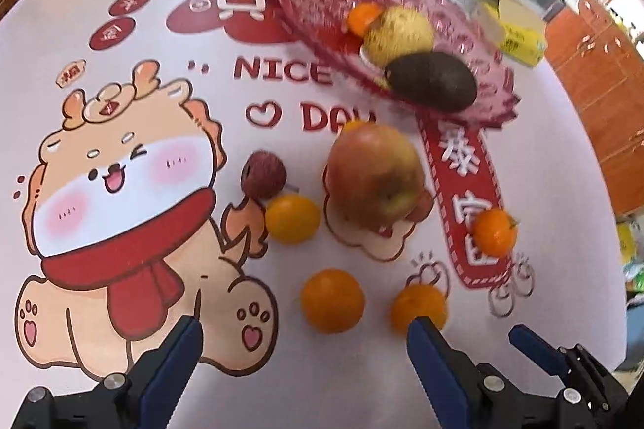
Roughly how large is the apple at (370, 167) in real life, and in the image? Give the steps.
Physical size: about 6.6 cm
Edges: (355, 128), (393, 223)
Size in pixels = sqrt((393 - 355)^2 + (223 - 128)^2) = 102 px
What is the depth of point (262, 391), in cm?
18.0
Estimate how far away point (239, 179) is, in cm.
21.5
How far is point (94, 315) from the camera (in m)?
0.167
